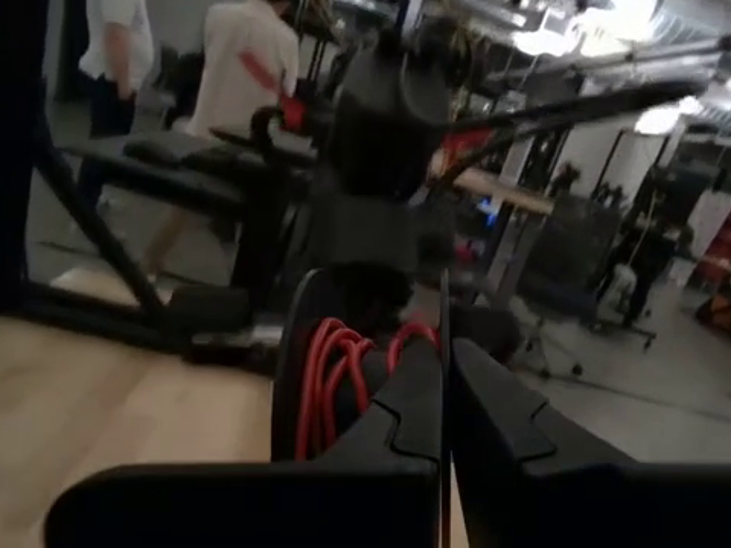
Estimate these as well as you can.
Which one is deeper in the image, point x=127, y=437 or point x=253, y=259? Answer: point x=253, y=259
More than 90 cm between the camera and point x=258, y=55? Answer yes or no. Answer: Yes
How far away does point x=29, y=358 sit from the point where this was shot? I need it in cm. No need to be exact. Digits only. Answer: 58
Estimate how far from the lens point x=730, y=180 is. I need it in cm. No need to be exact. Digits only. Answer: 474
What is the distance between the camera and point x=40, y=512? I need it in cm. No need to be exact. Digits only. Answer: 41
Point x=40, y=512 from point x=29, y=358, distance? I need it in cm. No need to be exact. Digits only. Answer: 23
